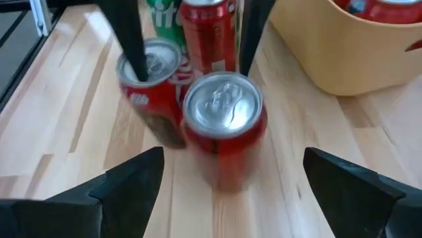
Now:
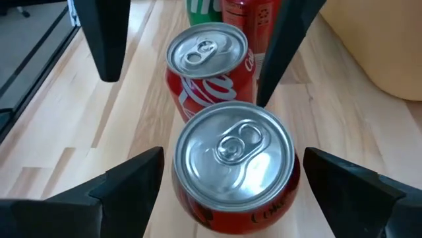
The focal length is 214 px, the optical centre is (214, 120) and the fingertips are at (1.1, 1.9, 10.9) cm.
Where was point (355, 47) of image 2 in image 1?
[298, 52]
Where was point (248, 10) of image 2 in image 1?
[204, 27]
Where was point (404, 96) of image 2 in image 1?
[336, 92]
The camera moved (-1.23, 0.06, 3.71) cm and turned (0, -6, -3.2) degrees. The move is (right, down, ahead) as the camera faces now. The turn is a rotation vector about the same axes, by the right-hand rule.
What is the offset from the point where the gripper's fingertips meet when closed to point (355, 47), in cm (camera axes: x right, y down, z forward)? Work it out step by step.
Same point in image 1: (298, 52)
Lens distortion: small
Without the rotation = (298, 52) rotated by (0, 6, 3.2) degrees = (329, 54)
Shift in x = 329 - 355 = -26 px
Pixels from centre = 329 - 214 = 115 px
Depth = (focal length * move right - pixels from centre * move ahead) / shift = (214 * (-1.23) - 115 * 3.71) / (-26) = (-263.22 - 426.65) / (-26) = -689.87 / (-26) = 26.5 cm
Right of the camera ≈ 17.7 cm
Down from the camera ≈ -9.2 cm
From the fingertips = (right, down, depth) - fingertips = (17.7, -9.2, 26.5) - (1.1, 1.9, 10.9) = (16.6, -11.1, 15.6) cm
Would closing now pinch that exact spot? no
